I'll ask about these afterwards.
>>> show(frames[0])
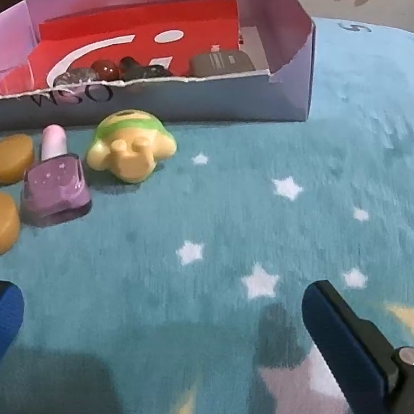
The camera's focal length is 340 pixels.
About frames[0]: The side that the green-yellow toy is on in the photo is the left.
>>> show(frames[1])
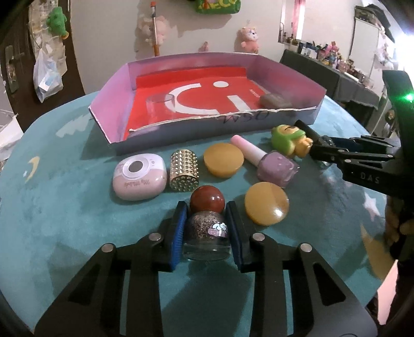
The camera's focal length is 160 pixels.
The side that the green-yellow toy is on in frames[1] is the right.
